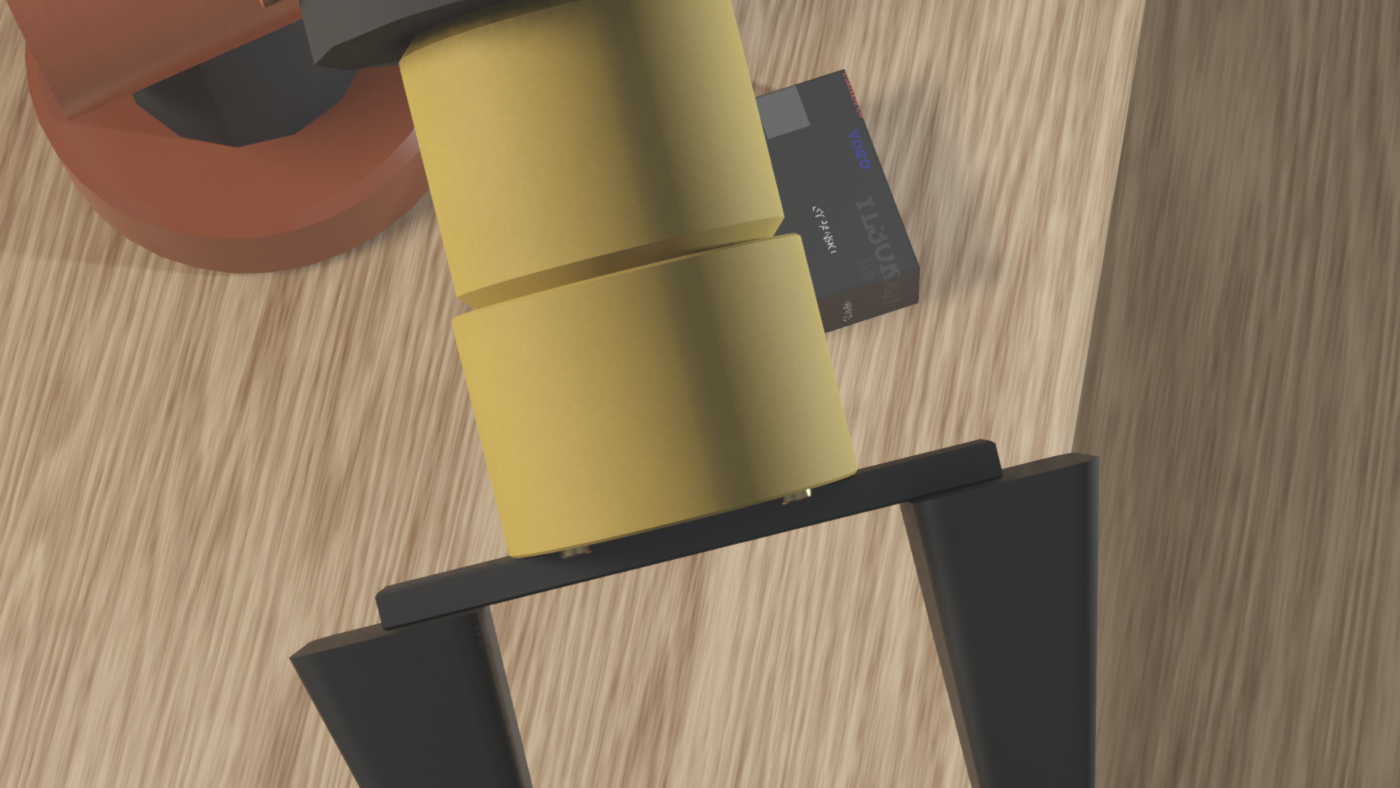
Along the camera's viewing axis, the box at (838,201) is 0.938 m out.
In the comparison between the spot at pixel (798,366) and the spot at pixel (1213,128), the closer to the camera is the spot at pixel (798,366).
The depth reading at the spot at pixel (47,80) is 0.838 m.
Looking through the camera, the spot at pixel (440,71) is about 0.487 m away.
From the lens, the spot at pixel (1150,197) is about 1.829 m away.
